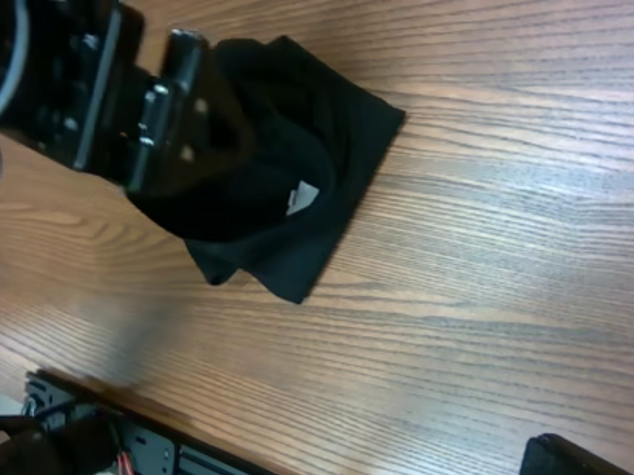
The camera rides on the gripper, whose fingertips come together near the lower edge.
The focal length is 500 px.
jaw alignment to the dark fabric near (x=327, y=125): right 30 millimetres, then up 14 millimetres
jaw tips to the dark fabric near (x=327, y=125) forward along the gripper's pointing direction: 346 millimetres
